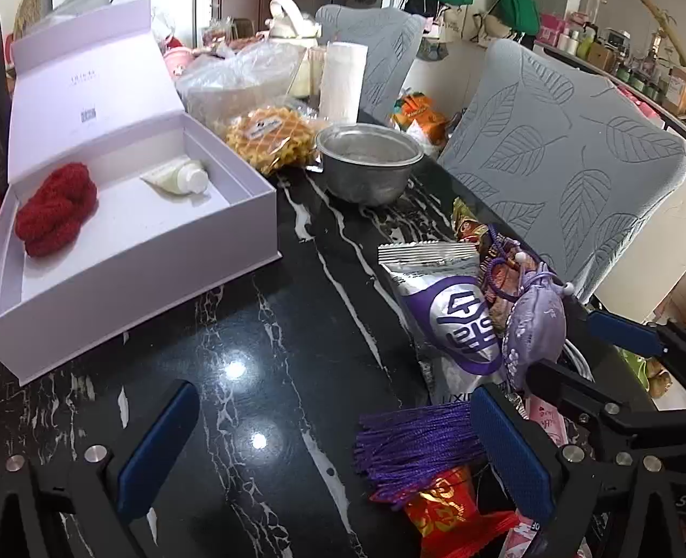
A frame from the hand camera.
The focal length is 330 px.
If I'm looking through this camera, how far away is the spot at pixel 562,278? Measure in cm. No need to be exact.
44cm
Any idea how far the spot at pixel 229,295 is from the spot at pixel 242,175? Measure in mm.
94mm
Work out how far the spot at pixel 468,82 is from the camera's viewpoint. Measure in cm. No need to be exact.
189cm
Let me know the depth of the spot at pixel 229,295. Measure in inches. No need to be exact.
8in
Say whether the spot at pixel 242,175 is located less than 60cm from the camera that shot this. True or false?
true
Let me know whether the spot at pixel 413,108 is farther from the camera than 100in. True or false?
false
